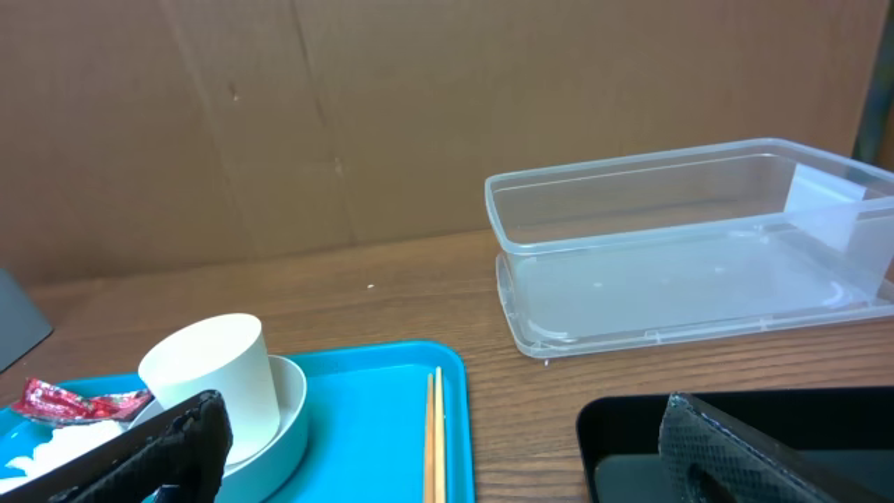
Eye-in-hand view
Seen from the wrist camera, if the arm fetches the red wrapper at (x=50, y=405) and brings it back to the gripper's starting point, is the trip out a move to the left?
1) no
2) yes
2) yes
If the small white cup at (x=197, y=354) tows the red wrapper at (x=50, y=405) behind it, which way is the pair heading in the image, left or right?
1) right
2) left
1) right
